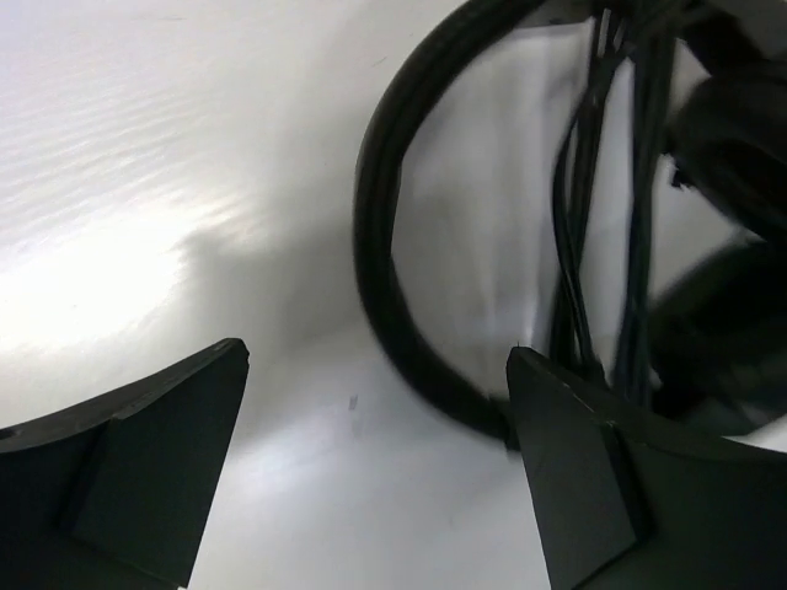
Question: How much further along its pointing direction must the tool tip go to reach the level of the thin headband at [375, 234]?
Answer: 35 millimetres

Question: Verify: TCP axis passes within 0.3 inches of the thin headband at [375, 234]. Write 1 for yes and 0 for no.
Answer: 0

